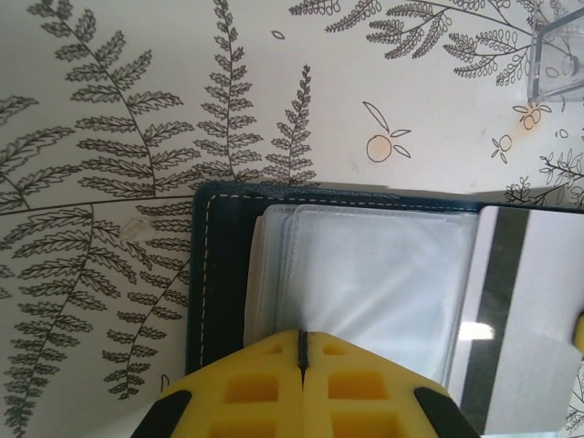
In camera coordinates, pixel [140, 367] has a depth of 8.8 centimetres.
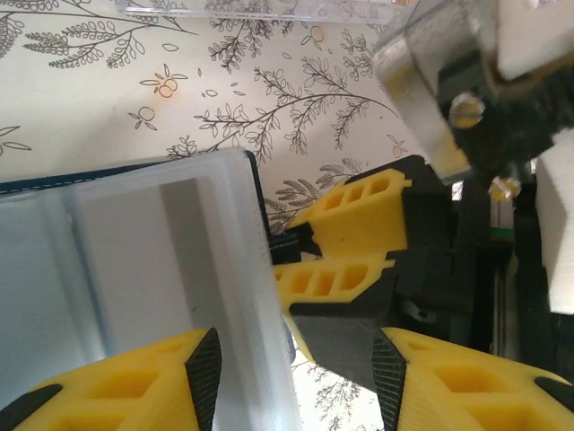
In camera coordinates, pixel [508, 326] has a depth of 8.6 centimetres.
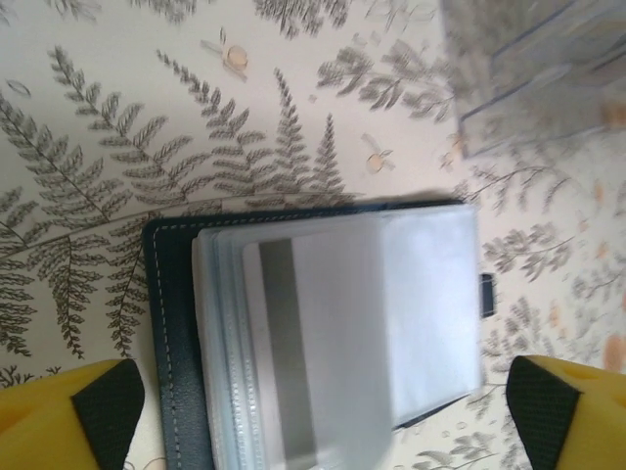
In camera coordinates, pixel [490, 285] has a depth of 20.2 centimetres.
